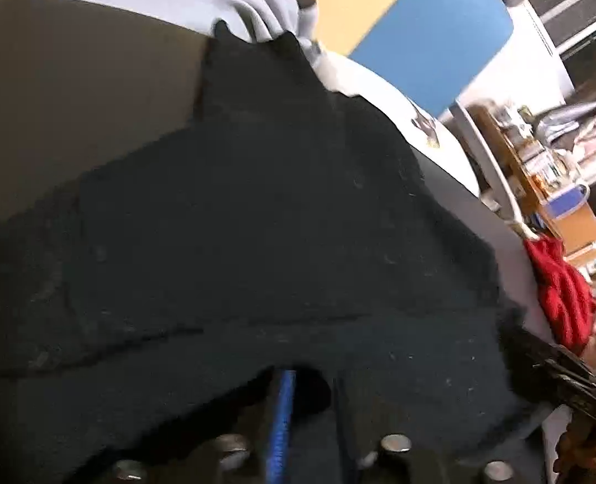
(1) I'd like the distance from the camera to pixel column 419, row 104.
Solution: 904 mm
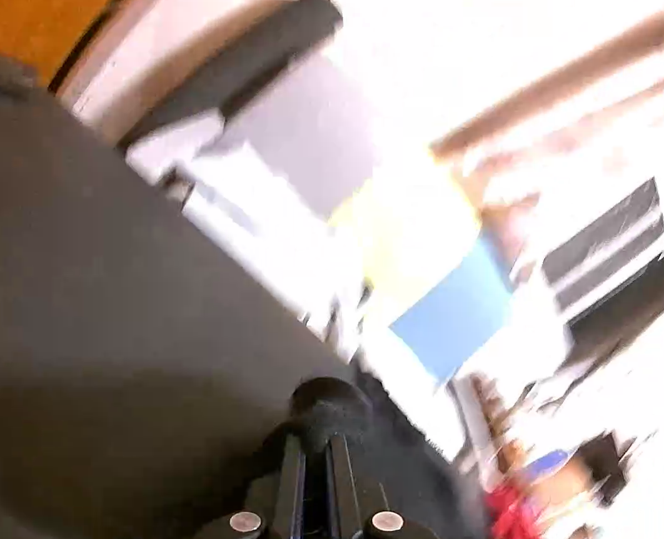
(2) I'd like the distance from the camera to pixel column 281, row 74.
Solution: 914 mm
